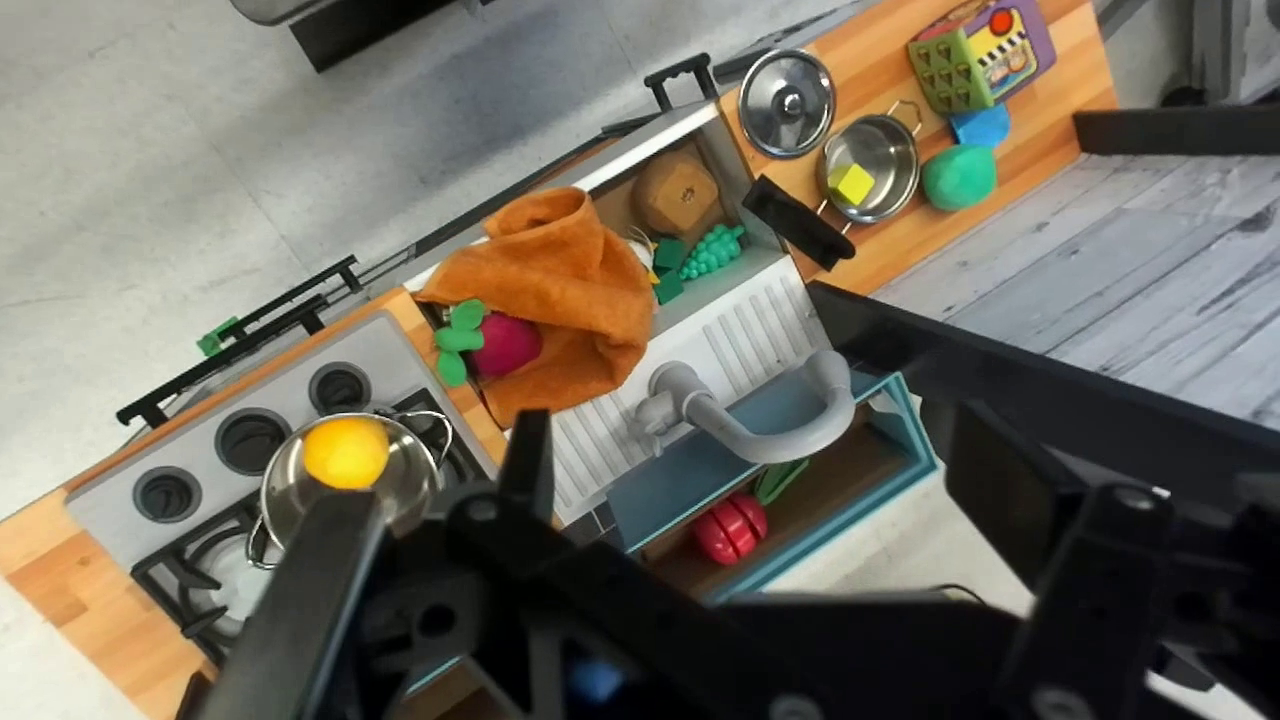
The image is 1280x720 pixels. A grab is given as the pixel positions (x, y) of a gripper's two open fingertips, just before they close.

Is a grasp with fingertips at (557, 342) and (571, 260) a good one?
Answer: Yes

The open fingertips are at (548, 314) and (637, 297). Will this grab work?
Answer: No

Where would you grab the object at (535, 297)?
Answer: [[550, 334], [562, 263]]

